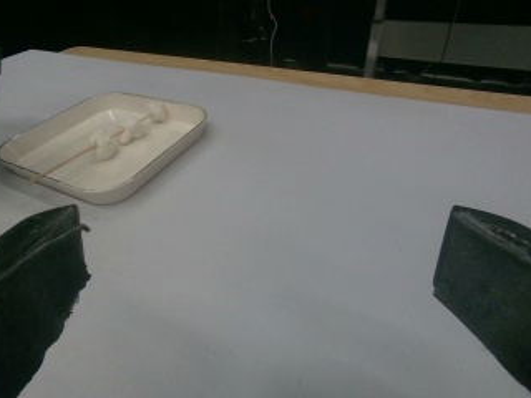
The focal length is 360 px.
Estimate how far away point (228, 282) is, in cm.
20.7
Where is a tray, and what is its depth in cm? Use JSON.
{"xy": [37, 143], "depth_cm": 34.6}
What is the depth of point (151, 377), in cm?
16.7
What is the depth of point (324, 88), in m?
0.411
